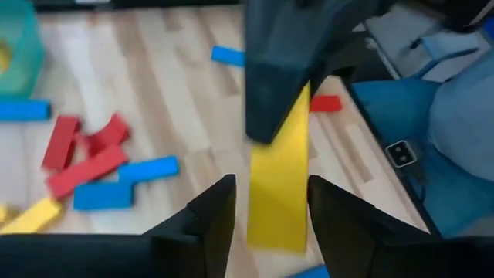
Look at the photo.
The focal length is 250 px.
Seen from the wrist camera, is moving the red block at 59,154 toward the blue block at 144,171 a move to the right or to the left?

Right.

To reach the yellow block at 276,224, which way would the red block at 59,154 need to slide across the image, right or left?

Right.

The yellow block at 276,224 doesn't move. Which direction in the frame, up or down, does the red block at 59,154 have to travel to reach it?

Down.

